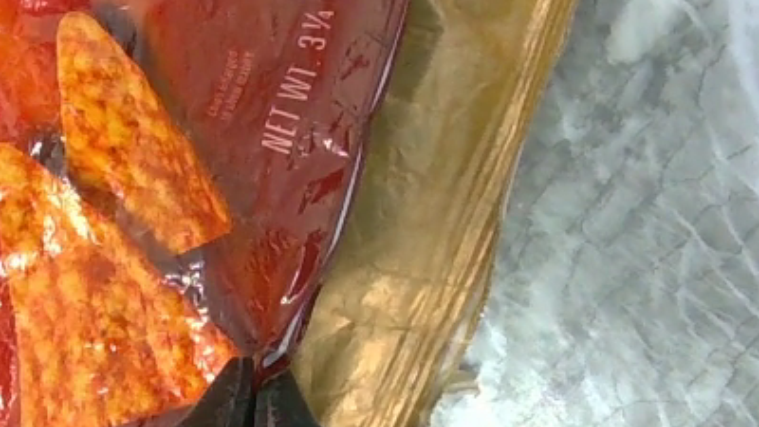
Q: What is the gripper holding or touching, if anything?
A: It seems to be the edge of the red chip bag.
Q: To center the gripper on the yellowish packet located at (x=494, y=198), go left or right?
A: Right.
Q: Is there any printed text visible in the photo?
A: Yes, there is.
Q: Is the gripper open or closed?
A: The gripper looks closed, or nearly so, with its dark tips close together.
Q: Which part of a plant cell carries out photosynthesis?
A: The chloroplast.
